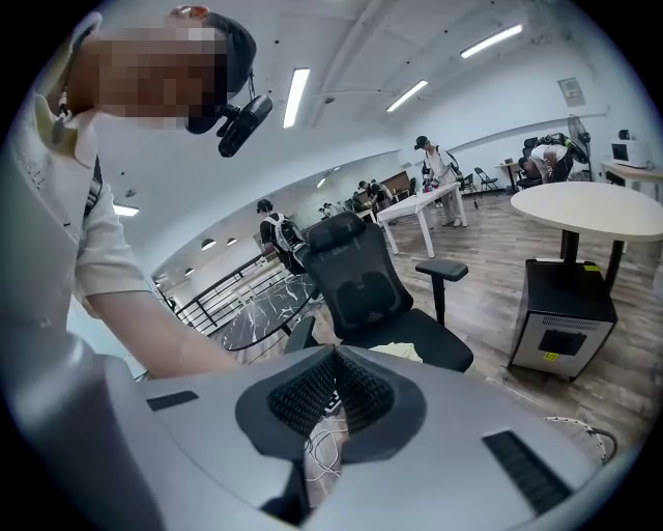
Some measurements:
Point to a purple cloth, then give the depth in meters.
I can't find the purple cloth in this picture.
Where in the image can you see a chair?
362,289
